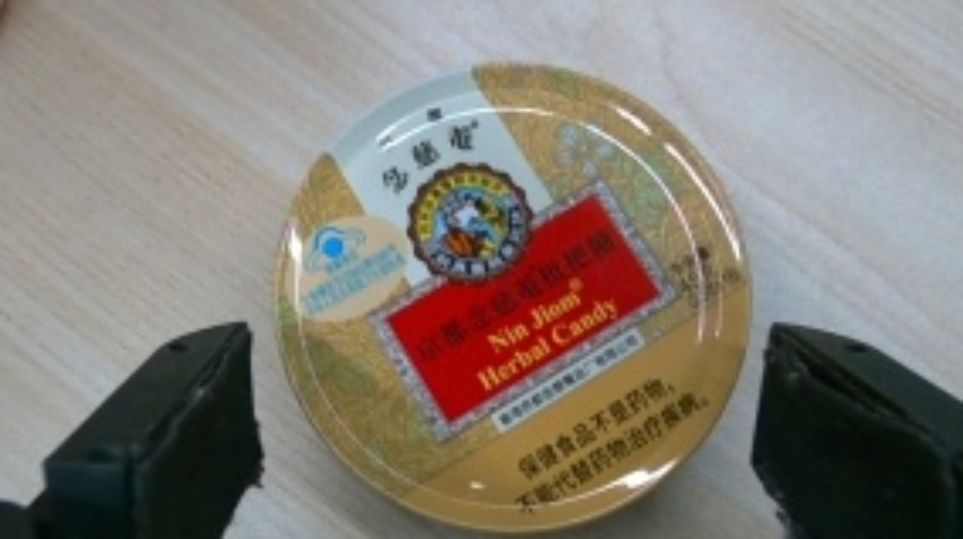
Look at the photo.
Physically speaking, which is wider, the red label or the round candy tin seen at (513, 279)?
The round candy tin
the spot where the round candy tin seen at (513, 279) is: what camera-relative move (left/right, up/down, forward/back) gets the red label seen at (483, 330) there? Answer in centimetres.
0.5 cm to the right, 0.7 cm up, 0.1 cm forward
